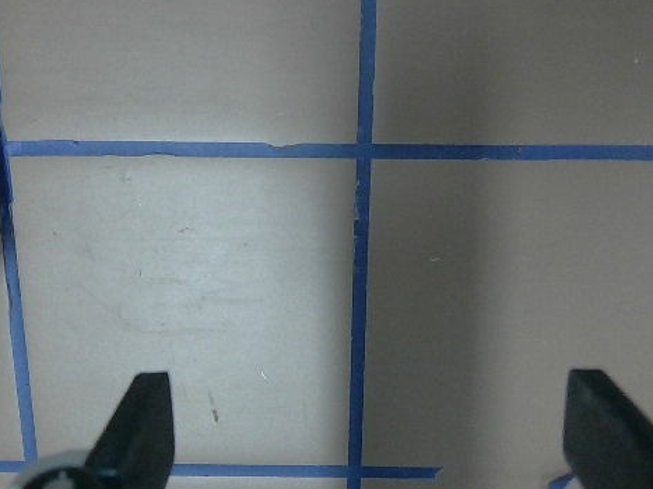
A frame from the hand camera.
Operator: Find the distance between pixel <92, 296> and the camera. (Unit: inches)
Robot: 17.7 in, roughly.
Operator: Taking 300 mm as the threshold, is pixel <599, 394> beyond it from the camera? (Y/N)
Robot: N
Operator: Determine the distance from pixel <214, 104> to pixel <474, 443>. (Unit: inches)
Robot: About 11.9 in.
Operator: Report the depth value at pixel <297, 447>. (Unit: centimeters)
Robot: 48.1 cm, roughly.
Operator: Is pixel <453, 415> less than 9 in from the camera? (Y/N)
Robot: N
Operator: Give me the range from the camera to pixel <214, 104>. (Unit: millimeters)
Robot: 416 mm, roughly.
